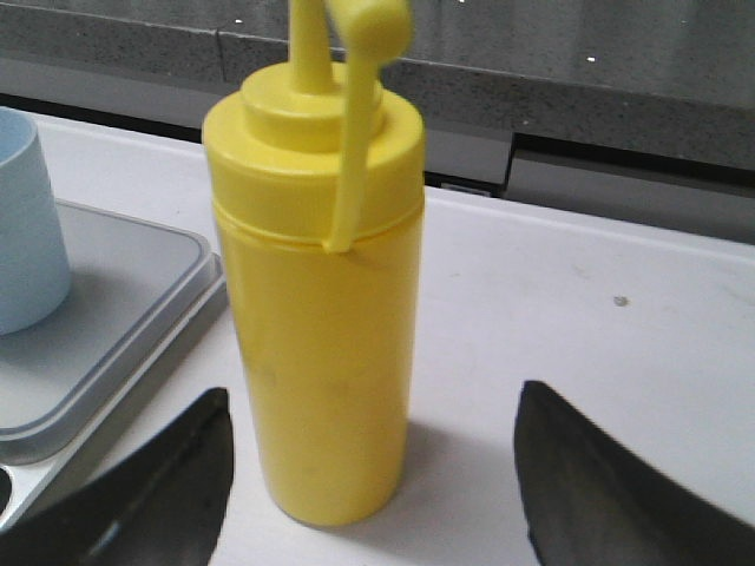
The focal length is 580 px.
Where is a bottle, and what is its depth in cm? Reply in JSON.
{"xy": [316, 296], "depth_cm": 15.9}
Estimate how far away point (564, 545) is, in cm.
9.2
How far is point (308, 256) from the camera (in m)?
0.15
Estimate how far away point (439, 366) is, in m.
0.31
